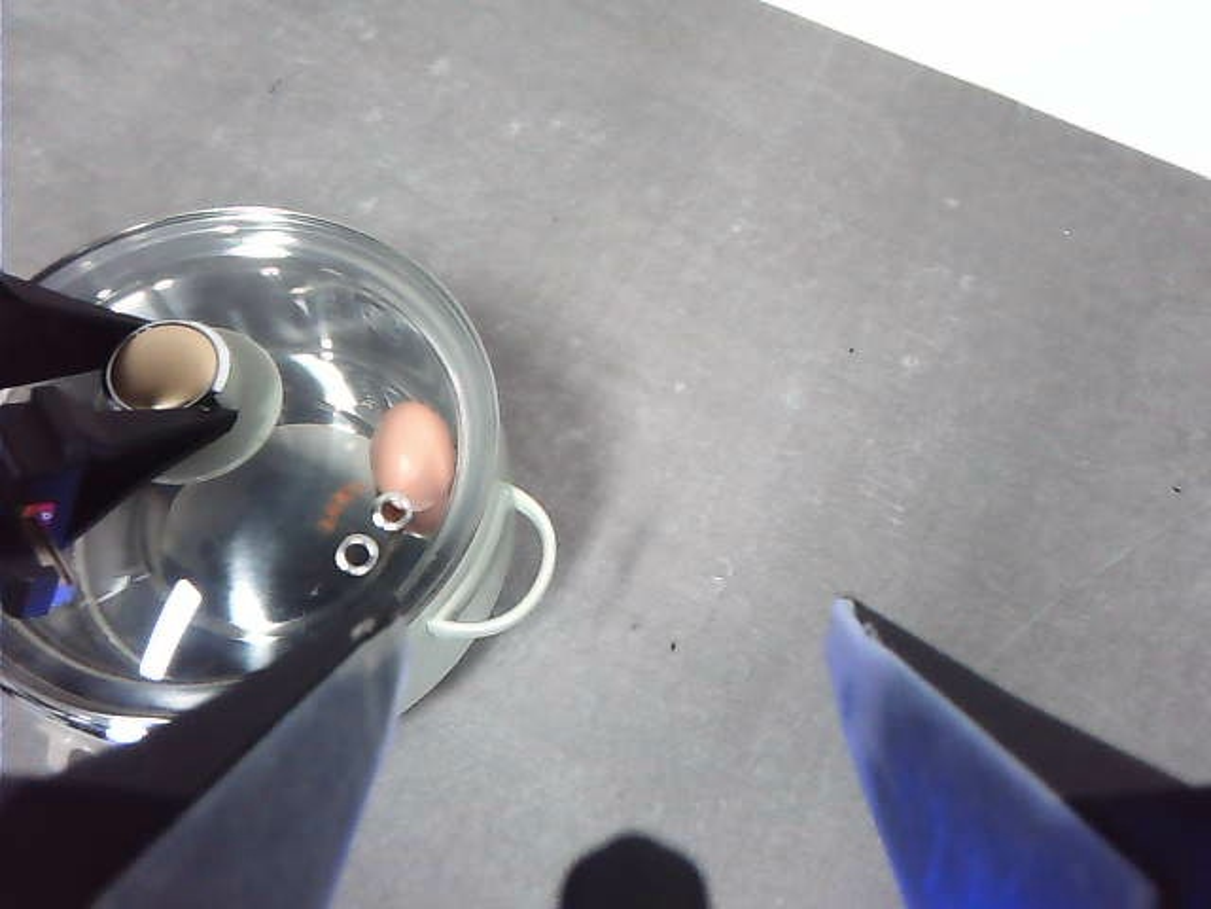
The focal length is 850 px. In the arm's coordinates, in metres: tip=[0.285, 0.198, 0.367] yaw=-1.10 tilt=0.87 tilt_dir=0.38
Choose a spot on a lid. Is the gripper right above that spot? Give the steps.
Lid: pixel (233, 553)
Spot straight below the gripper: (535, 821)
Offset right in the picture ≈ -0.166 m
Offset up in the picture ≈ 0.124 m
Picture right, in the arm's axes = (cos(yaw), sin(yaw)) = (cos(-1.10), sin(-1.10)) = (0.454, -0.891)
Picture up, in the arm's axes = (-sin(yaw), cos(yaw)) = (0.891, 0.454)
Move = offset right × picture right + offset up × picture up = -0.166 × (0.454, -0.891) + 0.124 × (0.891, 0.454) = (0.035, 0.204) m
Goal = tip + move = (0.285, 0.198) + (0.035, 0.204) = (0.320, 0.402) m
Distance to move = √(0.035² + 0.204²) = 0.207 m
Lined up (within 0.02 m)? 0.207 ≥ 0.02, so no
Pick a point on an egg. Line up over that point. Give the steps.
Egg: pixel (413, 444)
Spot straight below the gripper: (535, 821)
Offset right in the picture ≈ -0.074 m
Offset up in the picture ≈ 0.167 m
Picture right, in the arm's axes = (cos(yaw), sin(yaw)) = (cos(-1.10), sin(-1.10)) = (0.454, -0.891)
Picture up, in the arm's axes = (-sin(yaw), cos(yaw)) = (0.891, 0.454)
Move = offset right × picture right + offset up × picture up = -0.074 × (0.454, -0.891) + 0.167 × (0.891, 0.454) = (0.115, 0.142) m
Goal = tip + move = (0.285, 0.198) + (0.115, 0.142) = (0.400, 0.340) m
Distance to move = √(0.115² + 0.142²) = 0.183 m
Lined up before moving (within 0.02 m)? 0.183 ≥ 0.02, so no
